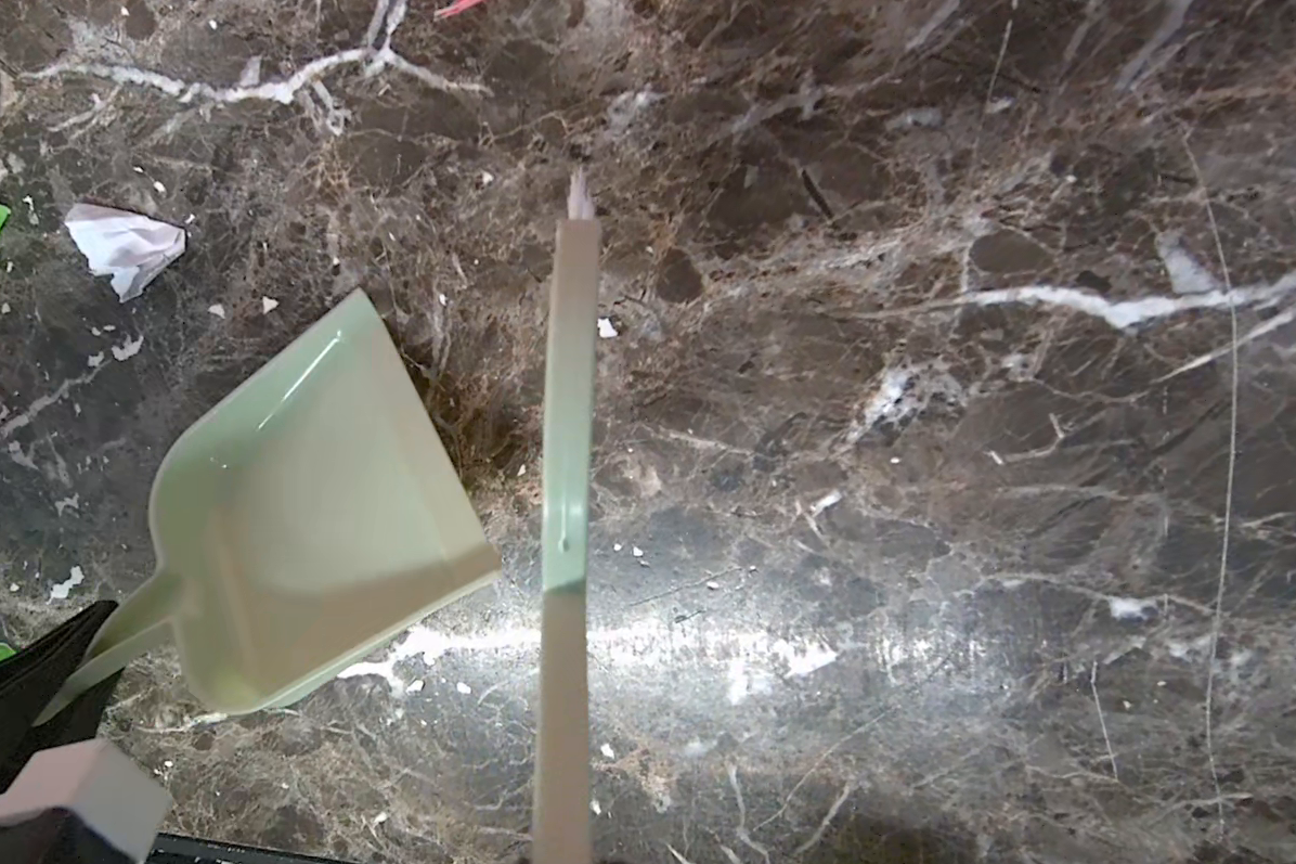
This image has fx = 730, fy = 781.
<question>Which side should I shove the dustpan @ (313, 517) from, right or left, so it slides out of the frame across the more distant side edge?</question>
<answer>left</answer>
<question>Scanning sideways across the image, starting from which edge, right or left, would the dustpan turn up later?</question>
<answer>right</answer>
